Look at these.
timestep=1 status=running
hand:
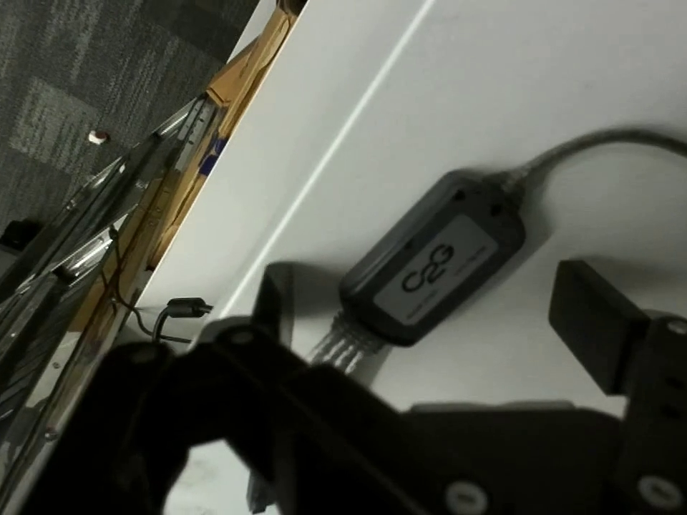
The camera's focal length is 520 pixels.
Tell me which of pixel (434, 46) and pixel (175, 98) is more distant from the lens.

Farther: pixel (175, 98)

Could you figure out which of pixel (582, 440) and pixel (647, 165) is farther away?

I'd go with pixel (647, 165).

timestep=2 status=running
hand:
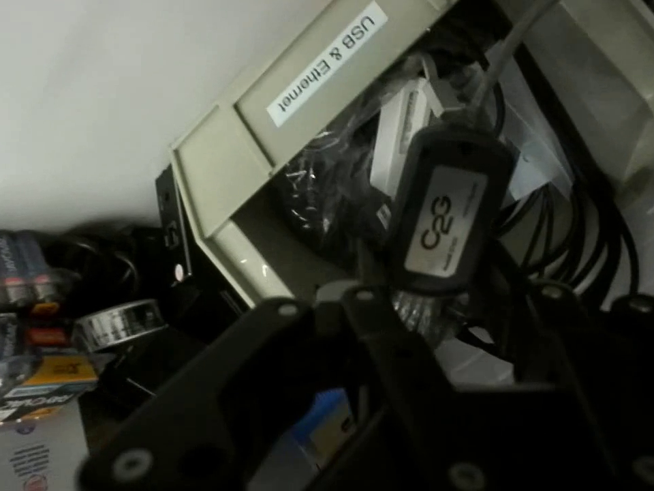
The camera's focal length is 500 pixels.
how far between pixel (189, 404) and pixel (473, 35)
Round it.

My estimate is 24 centimeters.

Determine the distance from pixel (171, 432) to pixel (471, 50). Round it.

roughly 24 centimeters

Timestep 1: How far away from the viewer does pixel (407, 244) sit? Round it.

It's about 15 centimeters away.

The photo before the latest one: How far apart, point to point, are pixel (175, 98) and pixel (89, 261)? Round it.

I get 91 centimeters.

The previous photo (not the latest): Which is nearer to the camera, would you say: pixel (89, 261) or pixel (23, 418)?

That would be pixel (23, 418).

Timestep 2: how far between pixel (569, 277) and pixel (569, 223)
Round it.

The distance is about 5 centimeters.

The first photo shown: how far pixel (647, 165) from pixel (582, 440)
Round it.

Best guess: 10 centimeters.

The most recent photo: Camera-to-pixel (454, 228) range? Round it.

Its depth is about 15 centimeters.

